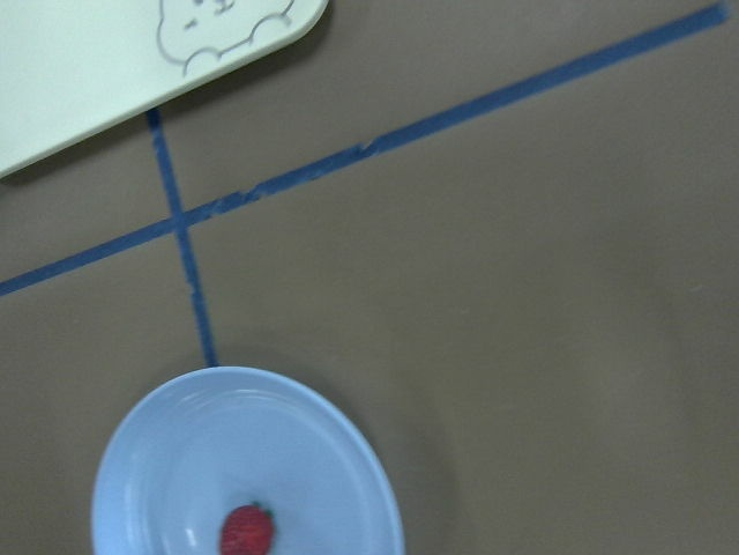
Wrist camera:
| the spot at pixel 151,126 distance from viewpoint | 14.2 in |
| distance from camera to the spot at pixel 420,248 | 12.3 in |
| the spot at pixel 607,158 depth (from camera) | 11.2 in |
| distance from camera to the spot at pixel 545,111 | 11.5 in |
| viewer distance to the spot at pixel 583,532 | 11.3 in |
